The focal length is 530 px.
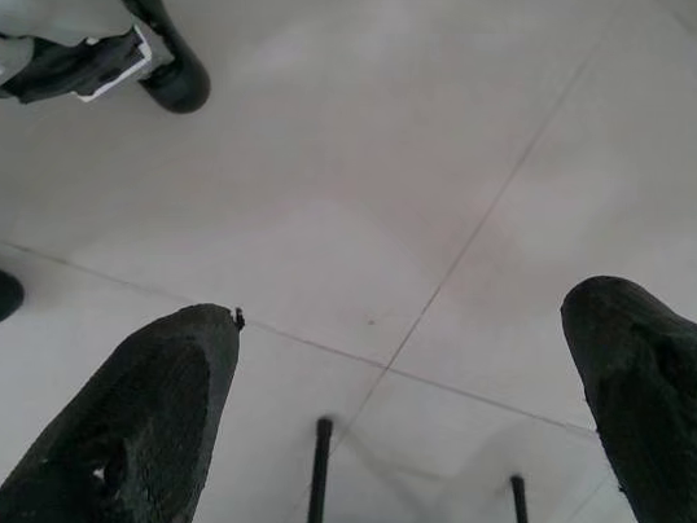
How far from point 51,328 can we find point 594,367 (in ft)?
2.254

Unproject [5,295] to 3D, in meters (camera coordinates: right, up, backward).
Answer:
(-0.380, -0.038, -0.586)

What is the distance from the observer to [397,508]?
0.918m

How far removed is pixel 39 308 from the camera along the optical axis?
0.628 metres

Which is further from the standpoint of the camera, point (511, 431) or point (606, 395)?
point (511, 431)

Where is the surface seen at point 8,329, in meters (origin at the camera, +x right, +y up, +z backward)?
(-0.406, -0.081, -0.631)

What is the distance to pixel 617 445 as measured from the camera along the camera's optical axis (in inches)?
3.12

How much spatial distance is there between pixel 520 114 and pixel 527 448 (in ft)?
1.947

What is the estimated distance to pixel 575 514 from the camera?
105.5 centimetres

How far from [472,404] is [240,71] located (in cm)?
60.8

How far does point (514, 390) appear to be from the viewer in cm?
85.4

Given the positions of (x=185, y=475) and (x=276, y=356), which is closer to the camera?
(x=185, y=475)

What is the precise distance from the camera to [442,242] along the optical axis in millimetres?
704

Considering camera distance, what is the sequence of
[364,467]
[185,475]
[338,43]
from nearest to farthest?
[185,475] → [338,43] → [364,467]

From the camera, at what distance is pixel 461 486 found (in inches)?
36.62

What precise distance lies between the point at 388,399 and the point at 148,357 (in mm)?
755

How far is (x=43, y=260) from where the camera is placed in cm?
60.5

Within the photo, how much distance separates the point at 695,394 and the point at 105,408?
0.073 m

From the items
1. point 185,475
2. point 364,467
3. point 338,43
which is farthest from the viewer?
point 364,467

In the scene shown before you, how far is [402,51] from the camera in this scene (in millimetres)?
594

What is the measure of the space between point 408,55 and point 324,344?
15.36 inches

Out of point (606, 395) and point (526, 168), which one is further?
point (526, 168)

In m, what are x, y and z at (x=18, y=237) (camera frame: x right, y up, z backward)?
(-0.368, 0.027, -0.589)
